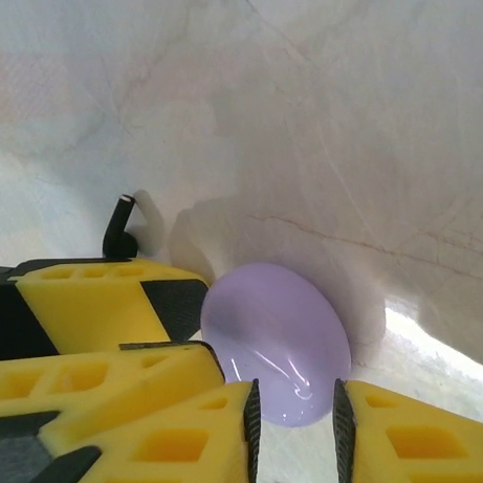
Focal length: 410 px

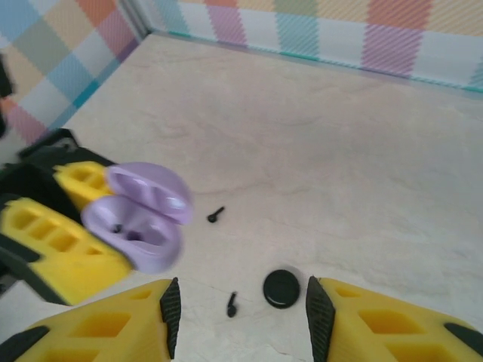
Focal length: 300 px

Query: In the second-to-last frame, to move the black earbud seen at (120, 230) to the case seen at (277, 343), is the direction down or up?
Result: Down
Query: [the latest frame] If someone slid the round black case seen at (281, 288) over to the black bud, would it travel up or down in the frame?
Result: Up
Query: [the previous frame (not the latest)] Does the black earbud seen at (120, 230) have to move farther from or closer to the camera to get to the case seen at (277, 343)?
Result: Closer
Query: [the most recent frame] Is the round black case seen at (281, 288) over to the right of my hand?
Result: Yes
